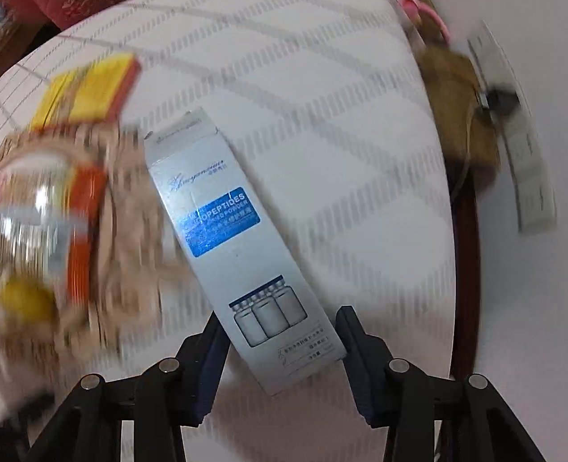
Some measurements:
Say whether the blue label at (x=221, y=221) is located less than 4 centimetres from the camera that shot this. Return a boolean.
False
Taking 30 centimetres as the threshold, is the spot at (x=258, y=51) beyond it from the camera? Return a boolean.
False
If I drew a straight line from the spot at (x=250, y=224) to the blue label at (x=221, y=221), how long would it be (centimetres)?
Around 1.1 centimetres, point to point.
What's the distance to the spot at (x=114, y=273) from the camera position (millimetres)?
134 millimetres from the camera.
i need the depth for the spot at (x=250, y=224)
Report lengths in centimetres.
Roughly 10.1 centimetres from the viewpoint.
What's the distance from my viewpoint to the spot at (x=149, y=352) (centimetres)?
Its depth is about 12.6 centimetres.
